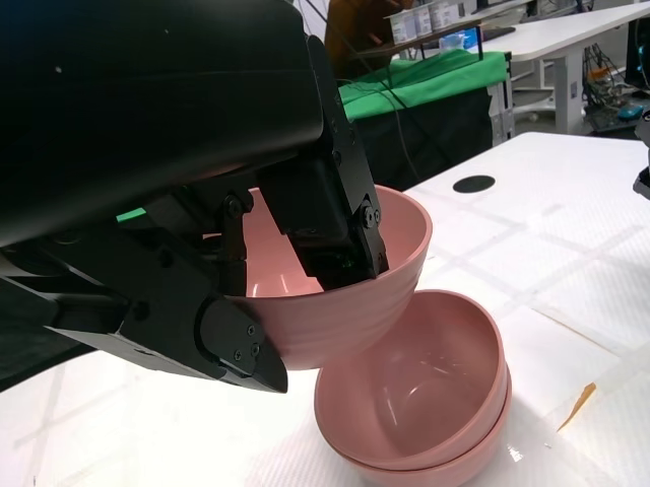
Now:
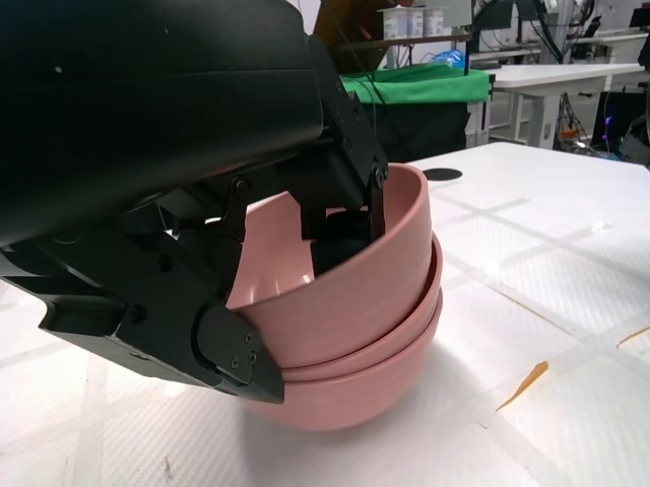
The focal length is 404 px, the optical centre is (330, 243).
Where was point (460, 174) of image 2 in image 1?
[493, 181]
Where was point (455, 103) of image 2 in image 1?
[475, 90]
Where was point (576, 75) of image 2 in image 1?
[597, 29]
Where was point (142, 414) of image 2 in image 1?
[283, 462]
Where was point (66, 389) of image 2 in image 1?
[218, 447]
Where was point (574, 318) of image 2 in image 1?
[614, 335]
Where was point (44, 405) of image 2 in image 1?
[208, 462]
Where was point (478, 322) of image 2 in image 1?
[532, 348]
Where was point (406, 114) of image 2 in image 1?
[429, 112]
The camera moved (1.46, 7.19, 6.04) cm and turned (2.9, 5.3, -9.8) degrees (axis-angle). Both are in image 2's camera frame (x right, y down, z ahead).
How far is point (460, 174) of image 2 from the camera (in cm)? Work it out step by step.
Same point in image 1: (493, 181)
Lens distortion: small
Corrected for the turn = (493, 181) rotated by (-2.9, -5.3, 9.8) degrees = (457, 228)
Parallax in y = 228 - 174 = 54 px
Pixels from centre = 228 - 243 = -15 px
Depth = (focal length * move down - pixels from centre * move ahead) / parallax = (404 * 7.19 - (-15) * 6.04) / 54 = (2904.76 - (-90.6)) / 54 = 2995.36 / 54 = 55.5 cm
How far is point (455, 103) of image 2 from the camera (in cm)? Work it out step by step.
Same point in image 1: (475, 90)
Lens distortion: small
Corrected for the turn = (475, 90) rotated by (-2.9, -5.3, 9.8) degrees = (453, 139)
Parallax in y = 139 - 103 = 36 px
Pixels from centre = 139 - 243 = -104 px
Depth = (focal length * move down - pixels from centre * move ahead) / parallax = (404 * 7.19 - (-104) * 6.04) / 36 = (2904.76 - (-628.16)) / 36 = 3532.92 / 36 = 98.1 cm
